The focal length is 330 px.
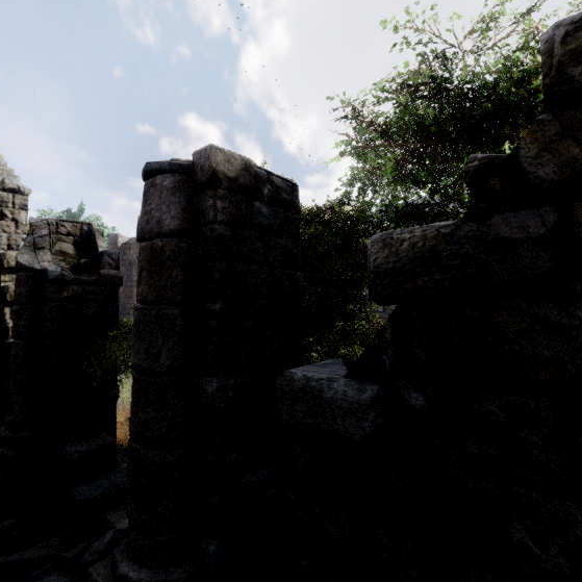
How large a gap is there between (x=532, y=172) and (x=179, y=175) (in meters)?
2.67

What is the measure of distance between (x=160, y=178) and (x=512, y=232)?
277cm

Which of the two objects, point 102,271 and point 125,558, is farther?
point 102,271

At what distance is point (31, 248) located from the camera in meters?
6.23

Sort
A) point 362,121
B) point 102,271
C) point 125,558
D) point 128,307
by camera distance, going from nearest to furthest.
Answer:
point 125,558, point 362,121, point 102,271, point 128,307

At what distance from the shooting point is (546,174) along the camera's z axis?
171 cm

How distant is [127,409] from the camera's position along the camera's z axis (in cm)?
1303

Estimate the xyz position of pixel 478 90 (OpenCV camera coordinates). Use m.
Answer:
(1.60, -1.72, 2.88)

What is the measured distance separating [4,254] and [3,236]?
0.72 metres

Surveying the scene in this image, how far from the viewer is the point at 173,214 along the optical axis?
3.00 metres

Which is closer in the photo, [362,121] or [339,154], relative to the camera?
[339,154]

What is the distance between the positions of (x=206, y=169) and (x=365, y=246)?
13.8 feet

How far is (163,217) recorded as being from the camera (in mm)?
2993

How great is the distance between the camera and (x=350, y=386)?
2268mm

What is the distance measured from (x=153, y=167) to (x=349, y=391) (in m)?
2.61

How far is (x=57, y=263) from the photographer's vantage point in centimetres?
651

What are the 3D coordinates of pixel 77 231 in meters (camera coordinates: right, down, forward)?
(-4.68, -1.30, 7.03)

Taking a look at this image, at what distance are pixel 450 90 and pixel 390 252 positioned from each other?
2303 mm

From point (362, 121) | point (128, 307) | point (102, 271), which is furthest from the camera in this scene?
point (128, 307)

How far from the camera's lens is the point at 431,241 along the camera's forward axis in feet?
6.60

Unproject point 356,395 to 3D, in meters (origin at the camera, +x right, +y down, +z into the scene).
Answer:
(0.43, 0.68, 2.24)

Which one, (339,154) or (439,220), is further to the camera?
(439,220)

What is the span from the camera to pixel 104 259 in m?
6.66
